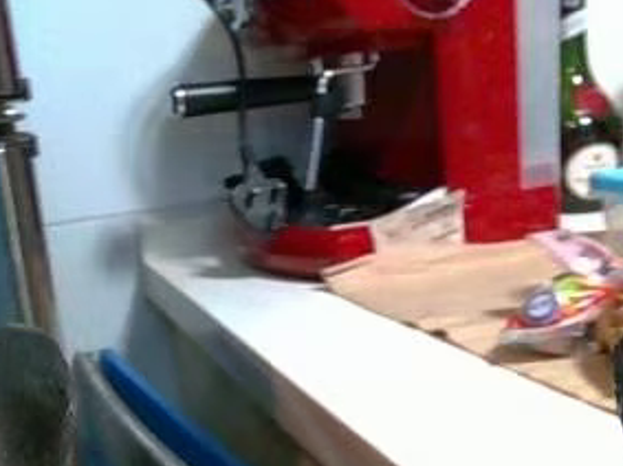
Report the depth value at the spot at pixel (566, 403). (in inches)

It's about 15.8 inches away.

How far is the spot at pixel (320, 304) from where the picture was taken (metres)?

The camera is 0.610 metres from the spot at pixel (320, 304).

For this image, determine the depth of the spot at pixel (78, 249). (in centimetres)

About 80.3 centimetres from the camera.

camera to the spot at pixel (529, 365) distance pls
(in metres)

I'd estimate 0.447 metres.

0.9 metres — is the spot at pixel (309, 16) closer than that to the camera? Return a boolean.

true

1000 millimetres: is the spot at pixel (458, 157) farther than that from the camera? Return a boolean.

false

